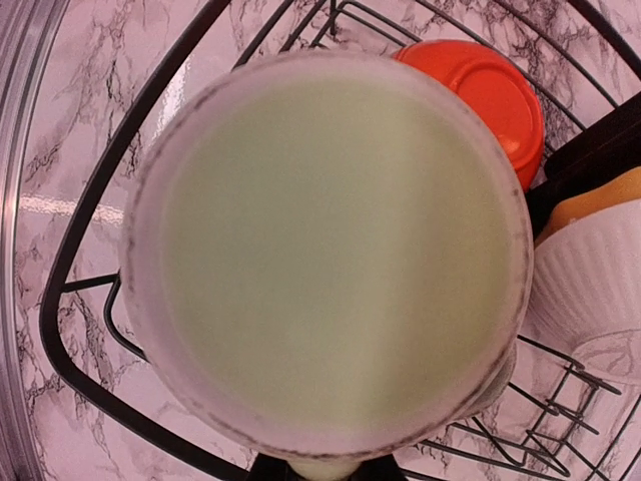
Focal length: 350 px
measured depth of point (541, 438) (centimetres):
23
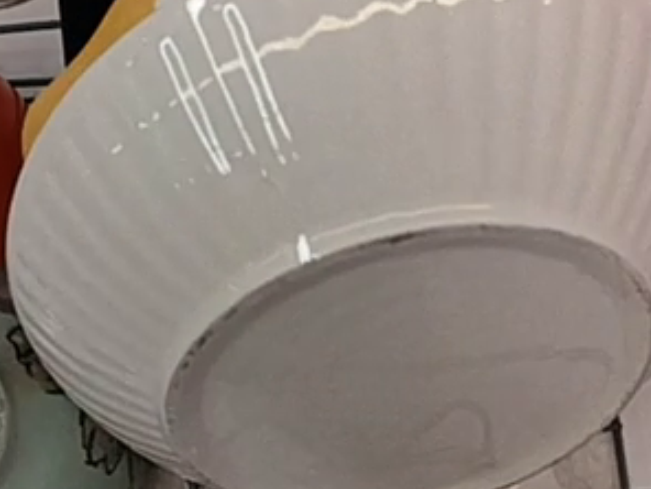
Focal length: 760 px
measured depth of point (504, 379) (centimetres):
17
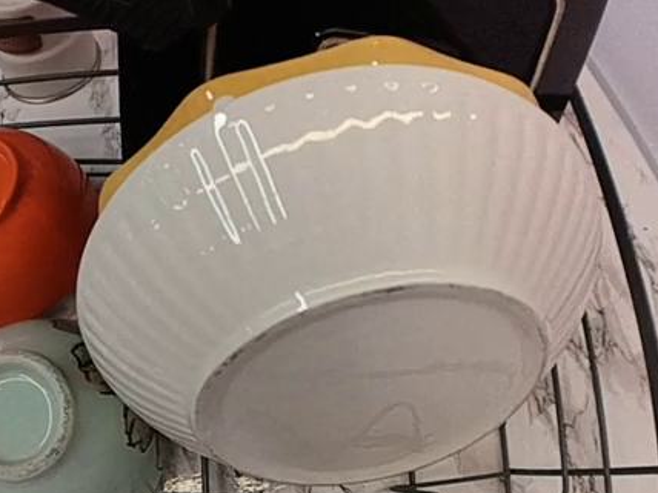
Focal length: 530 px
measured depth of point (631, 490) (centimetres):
29
